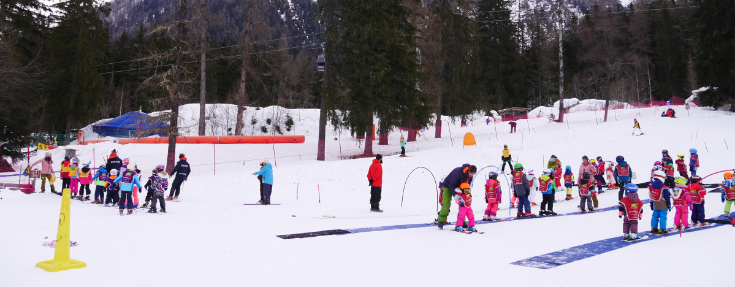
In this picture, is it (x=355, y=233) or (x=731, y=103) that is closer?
(x=355, y=233)

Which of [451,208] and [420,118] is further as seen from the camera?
[420,118]

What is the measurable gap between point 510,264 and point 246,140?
30816mm

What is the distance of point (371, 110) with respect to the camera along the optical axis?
2681cm

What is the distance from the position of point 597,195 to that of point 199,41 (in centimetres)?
2327

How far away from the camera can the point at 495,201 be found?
1243cm

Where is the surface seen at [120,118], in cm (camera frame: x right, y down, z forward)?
(-2543, -256, 4738)

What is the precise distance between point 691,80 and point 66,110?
71908 mm

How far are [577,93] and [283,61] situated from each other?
4651 centimetres

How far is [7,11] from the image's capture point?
112 ft

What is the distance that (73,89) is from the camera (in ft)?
133

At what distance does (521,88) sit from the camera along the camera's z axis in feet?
206

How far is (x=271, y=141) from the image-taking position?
3678 centimetres

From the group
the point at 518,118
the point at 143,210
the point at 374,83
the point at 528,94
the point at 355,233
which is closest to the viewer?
the point at 355,233

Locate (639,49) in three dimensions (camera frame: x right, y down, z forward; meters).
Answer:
(44.11, -15.19, 74.75)

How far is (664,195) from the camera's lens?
383 inches

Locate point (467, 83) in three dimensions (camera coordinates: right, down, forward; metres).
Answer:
(8.31, -5.02, 38.25)

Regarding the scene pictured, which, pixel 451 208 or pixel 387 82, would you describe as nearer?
pixel 451 208

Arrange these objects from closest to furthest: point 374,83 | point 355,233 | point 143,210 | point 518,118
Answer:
1. point 355,233
2. point 143,210
3. point 374,83
4. point 518,118

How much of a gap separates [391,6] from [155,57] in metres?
13.6

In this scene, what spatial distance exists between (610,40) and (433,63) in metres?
44.9

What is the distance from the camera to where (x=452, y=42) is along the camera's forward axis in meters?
37.2

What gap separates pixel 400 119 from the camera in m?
28.7
